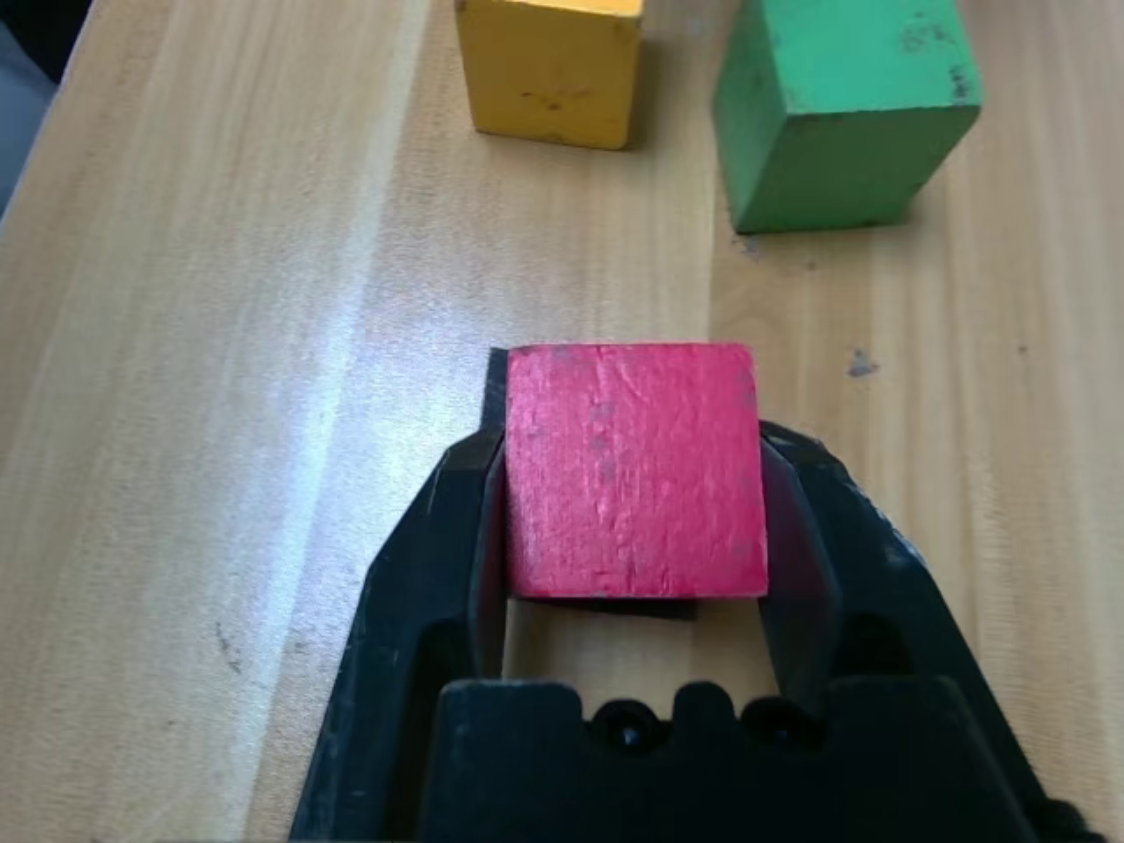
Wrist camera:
Is it wrong to say that the green block @ (845, 97) sits left of the red block @ (634, 448) from the camera's point of view?
Answer:
yes
An arrow in the image starts at the yellow block @ (548, 62) and ends at the green block @ (845, 97). Ignoring vertical movement, which way does it point, left or right?
Answer:
right
